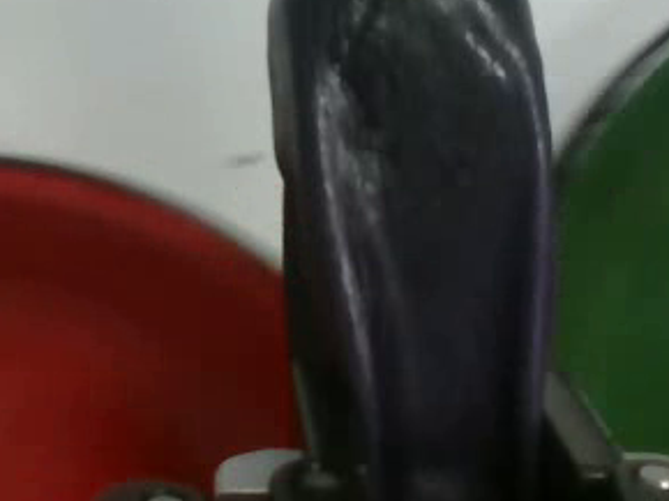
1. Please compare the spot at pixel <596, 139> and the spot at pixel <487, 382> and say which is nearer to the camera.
The spot at pixel <487, 382>
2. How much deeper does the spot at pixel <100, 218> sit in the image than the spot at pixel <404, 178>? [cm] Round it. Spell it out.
Thirteen centimetres
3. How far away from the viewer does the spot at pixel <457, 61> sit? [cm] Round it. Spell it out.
Sixteen centimetres
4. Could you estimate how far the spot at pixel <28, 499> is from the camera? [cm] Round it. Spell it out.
Thirty centimetres
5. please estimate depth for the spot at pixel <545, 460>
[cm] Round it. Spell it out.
Sixteen centimetres
